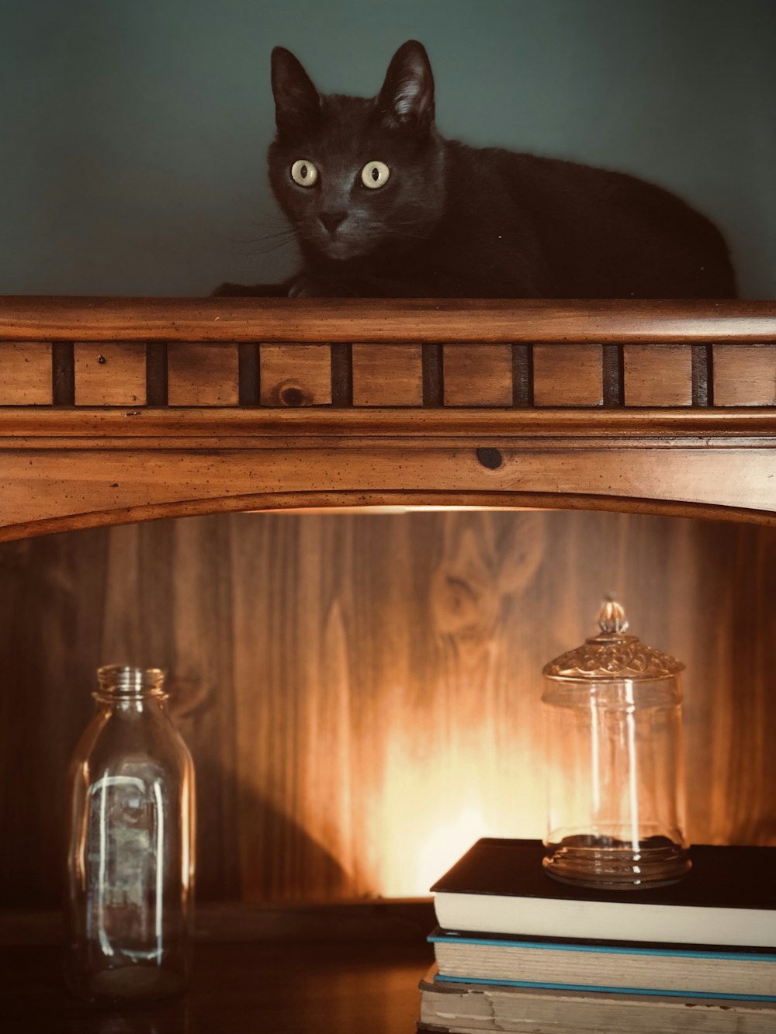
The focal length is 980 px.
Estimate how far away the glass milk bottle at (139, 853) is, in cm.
82.7
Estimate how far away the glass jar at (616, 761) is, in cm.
92.4
